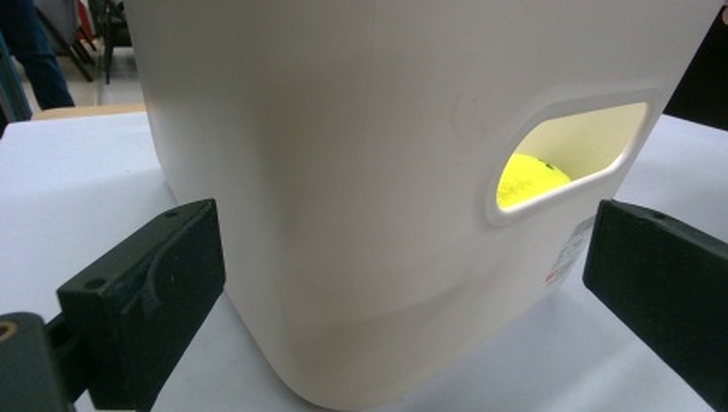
### Which lies at the greater depth: point (327, 258) or the yellow ball seen at (534, 181)?
yellow ball seen at (534, 181)

### is point (212, 103) more distant from the lens than point (498, 342)
Reply YES or NO.
NO

### How far into the scene is point (194, 93), counting from the camera (cm)? Number only.
10.7

### camera-to-point (673, 124) minus camera-to-point (337, 328) (cm)? Number only.
44.4

### Tell me how far into the scene point (284, 105) sits, measured from the camera. I need it in cm. Number only.
7.8

### Estimate, in the real 3D scene, the distance from point (498, 342) to the yellow ball seen at (534, 181). I need it in cm. Number only.
8.2

### Next, the distance between point (337, 328) and point (327, 258). I need it in cm. Number only.
2.8

